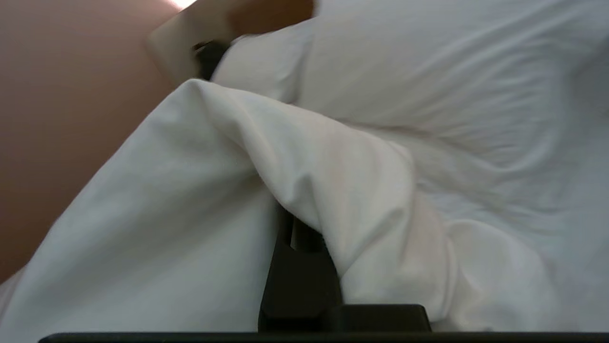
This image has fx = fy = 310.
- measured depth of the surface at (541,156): 431 millimeters.
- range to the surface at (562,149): 428 millimeters.
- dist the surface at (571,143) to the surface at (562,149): 14 millimeters.
